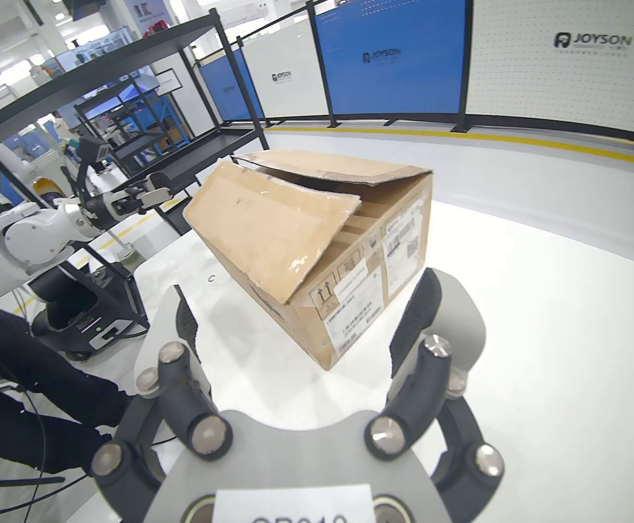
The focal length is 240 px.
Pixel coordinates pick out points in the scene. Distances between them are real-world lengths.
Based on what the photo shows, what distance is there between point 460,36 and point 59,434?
9.916 feet

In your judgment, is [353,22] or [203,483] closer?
[203,483]

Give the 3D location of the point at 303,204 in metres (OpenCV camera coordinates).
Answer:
(-0.006, -0.060, 0.254)

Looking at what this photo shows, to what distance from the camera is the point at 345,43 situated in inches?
87.68

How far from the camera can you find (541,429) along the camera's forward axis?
219mm

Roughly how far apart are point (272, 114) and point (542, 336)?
4.218 meters

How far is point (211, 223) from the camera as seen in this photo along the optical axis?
332 millimetres

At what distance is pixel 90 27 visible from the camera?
2.716 m

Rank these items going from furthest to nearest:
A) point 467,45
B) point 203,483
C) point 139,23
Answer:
1. point 139,23
2. point 467,45
3. point 203,483

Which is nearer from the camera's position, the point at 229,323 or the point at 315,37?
the point at 229,323

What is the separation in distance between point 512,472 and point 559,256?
299 mm

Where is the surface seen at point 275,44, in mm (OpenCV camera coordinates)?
(-395, -2646, 2743)

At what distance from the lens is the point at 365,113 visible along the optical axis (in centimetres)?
262.7

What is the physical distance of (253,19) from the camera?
11.910ft

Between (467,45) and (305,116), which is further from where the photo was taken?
(305,116)

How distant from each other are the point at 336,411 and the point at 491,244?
13.80 inches

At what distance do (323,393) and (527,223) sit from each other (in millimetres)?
1445

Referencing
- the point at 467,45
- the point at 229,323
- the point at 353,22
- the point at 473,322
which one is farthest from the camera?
the point at 353,22

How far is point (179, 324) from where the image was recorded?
0.307 ft

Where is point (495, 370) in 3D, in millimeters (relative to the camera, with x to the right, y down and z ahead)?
(218, 125, 268)

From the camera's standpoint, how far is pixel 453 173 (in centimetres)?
162.6

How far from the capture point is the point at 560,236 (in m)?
0.349

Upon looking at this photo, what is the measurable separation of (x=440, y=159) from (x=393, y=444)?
85.54 inches
